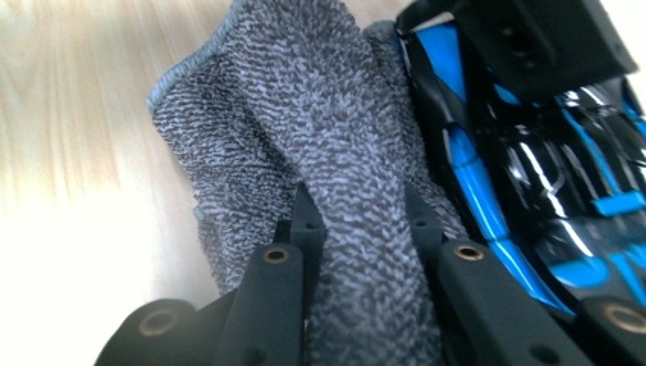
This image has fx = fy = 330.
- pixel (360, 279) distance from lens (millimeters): 68
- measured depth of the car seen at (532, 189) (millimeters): 96
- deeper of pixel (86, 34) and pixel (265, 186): pixel (86, 34)
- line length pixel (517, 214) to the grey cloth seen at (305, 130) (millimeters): 67
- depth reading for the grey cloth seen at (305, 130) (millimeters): 86
